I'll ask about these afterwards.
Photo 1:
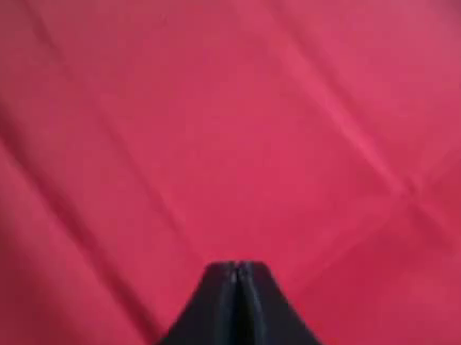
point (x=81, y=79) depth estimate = 0.31 meters
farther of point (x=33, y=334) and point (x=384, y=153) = point (x=384, y=153)
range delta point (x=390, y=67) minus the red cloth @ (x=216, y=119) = 0.07 meters
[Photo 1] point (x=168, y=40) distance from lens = 0.34 meters
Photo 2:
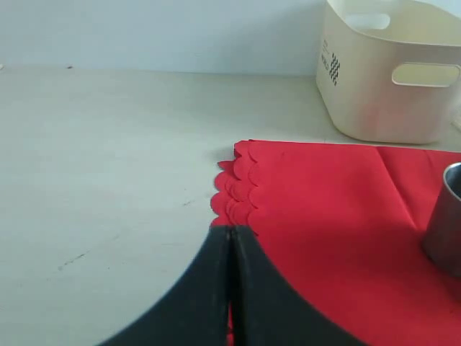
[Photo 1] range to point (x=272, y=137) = 0.34 meters
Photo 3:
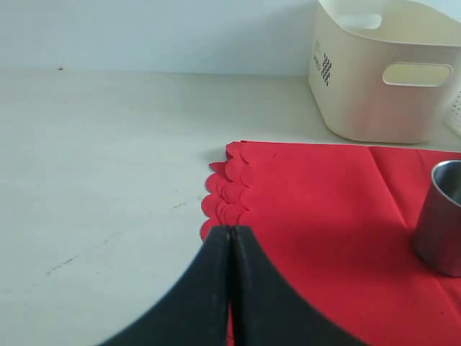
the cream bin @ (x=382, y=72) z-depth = 0.42 meters
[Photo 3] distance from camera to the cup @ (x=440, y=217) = 0.28 meters
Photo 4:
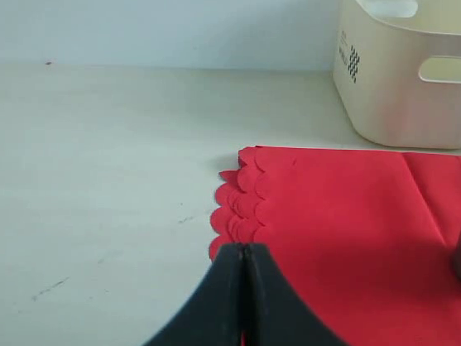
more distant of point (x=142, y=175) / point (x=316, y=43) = point (x=316, y=43)
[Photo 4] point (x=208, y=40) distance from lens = 0.63 meters
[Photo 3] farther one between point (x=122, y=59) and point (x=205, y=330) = point (x=122, y=59)
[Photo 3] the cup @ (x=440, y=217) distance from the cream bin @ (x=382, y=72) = 0.21 meters
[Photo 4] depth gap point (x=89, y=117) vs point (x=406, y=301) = 0.22 meters
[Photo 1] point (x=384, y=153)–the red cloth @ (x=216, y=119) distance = 0.13 meters
